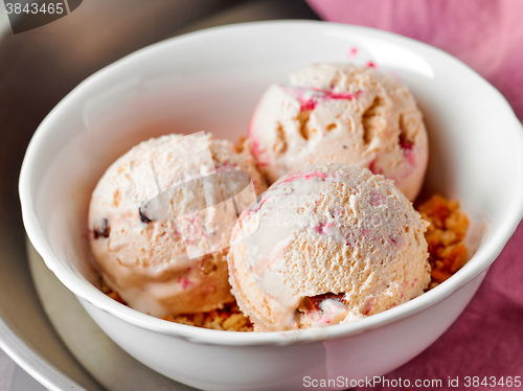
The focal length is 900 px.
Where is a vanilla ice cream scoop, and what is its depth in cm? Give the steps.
Pixel: (326, 249)
Endpoints: (230, 274), (425, 226)
Apparent size = sqrt((425 - 230)**2 + (274 - 226)**2) = 201 px
True size ~ 5.0 cm
Distance = focal length * true size / apparent size = 900 * 5.0 / 201 = 22.4 cm
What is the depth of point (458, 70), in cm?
27.1
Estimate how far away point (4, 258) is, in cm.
26.3
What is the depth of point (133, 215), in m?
0.24
